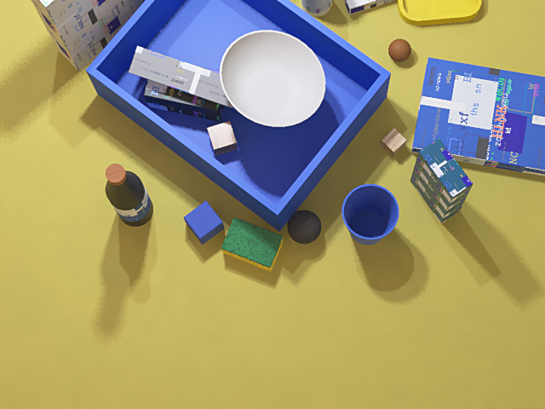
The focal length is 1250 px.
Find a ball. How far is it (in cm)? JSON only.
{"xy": [304, 227], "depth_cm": 204.0}
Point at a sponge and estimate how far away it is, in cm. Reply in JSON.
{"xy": [252, 244], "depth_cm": 205.3}
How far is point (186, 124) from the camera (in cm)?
214.4
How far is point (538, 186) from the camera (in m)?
2.102
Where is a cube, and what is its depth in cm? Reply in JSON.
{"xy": [222, 138], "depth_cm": 209.5}
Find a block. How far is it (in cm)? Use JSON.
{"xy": [203, 222], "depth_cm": 205.6}
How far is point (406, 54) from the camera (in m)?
2.133
